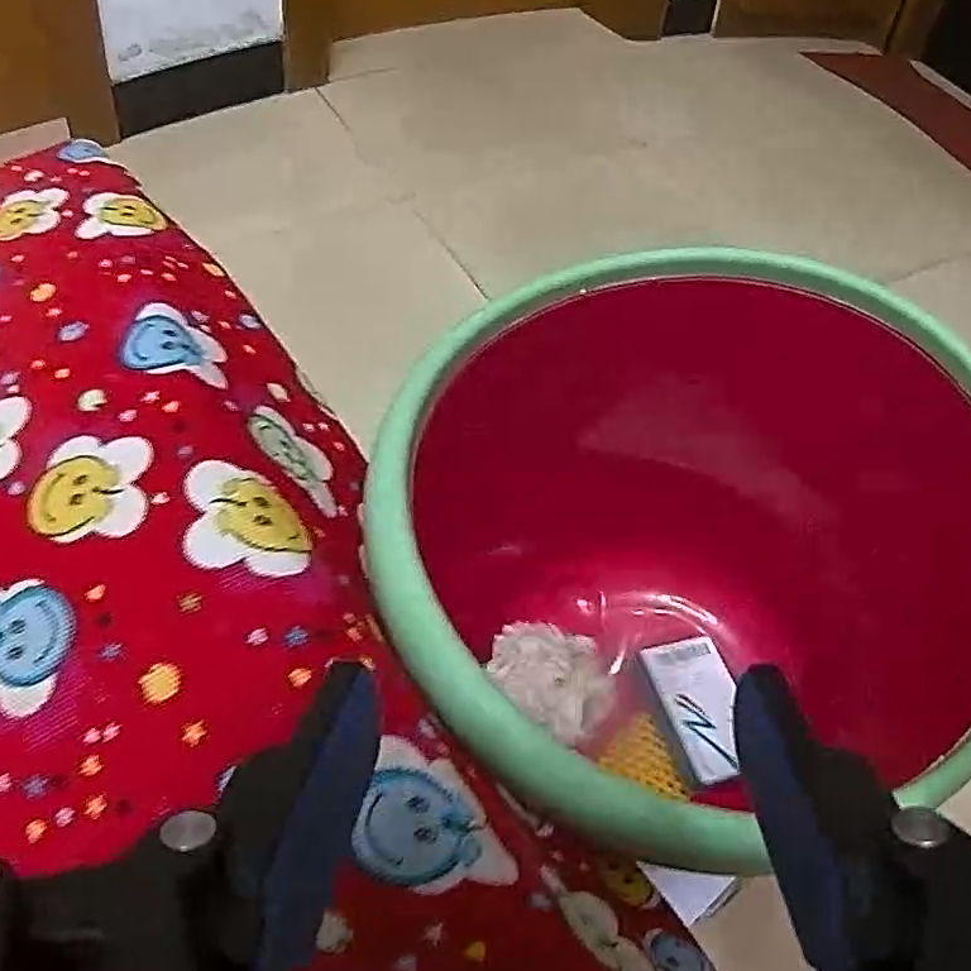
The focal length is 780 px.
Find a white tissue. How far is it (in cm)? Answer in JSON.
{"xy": [550, 671], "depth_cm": 41.6}
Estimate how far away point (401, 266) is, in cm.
109.0
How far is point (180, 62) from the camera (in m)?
1.19
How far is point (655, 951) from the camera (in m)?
0.19
